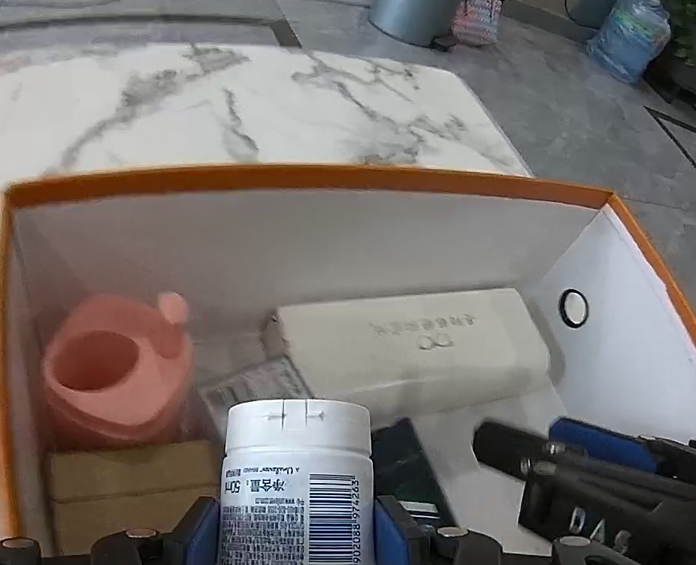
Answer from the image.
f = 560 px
### The point at (286,512) is how far from the camera in centimeters? Tell me briefly.
Roughly 13.2cm from the viewpoint.

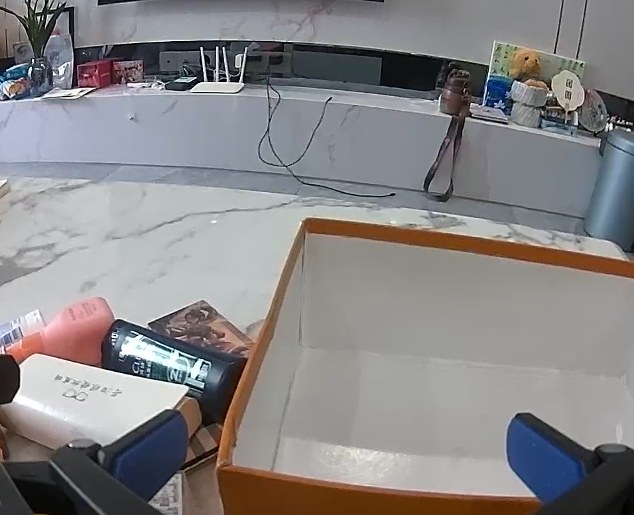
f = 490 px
### The point at (373,262) is how far from the camera in centimeters? Tell me briefly.
Roughly 35.9cm from the viewpoint.

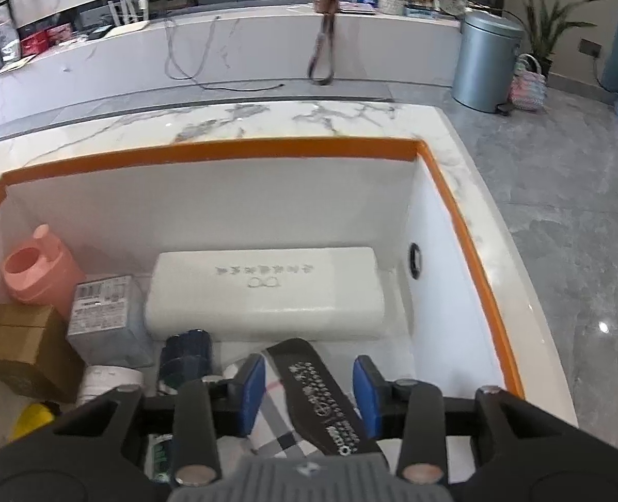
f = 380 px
### The point at (227,149) is how far from the camera in centimeters? Tell me briefly.
Roughly 21.8cm from the viewpoint.

